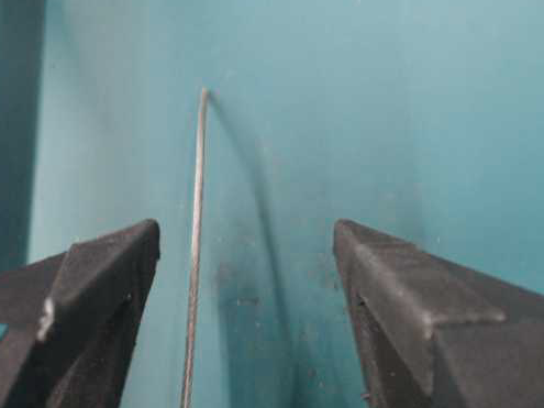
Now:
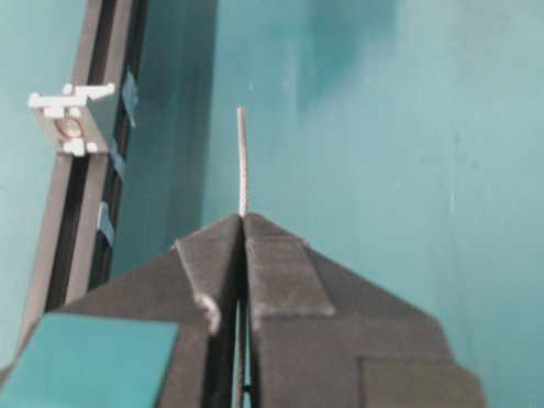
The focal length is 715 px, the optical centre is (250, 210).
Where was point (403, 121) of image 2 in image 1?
out of view
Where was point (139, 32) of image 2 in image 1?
out of view
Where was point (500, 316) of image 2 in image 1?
[404, 136]
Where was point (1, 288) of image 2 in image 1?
out of view
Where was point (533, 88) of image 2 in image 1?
out of view
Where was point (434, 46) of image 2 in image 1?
out of view
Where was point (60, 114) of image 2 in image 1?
out of view
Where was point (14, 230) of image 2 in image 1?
out of view
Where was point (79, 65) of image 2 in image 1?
out of view
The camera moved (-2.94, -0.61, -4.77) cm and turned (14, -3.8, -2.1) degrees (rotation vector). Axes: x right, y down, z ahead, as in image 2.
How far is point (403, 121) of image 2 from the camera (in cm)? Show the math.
Match in image 1: out of view, so can't triangulate
Estimated depth ≈ 29.4 cm
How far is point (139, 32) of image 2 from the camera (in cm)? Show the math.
Match in image 1: out of view, so can't triangulate
Estimated depth ≈ 29.7 cm
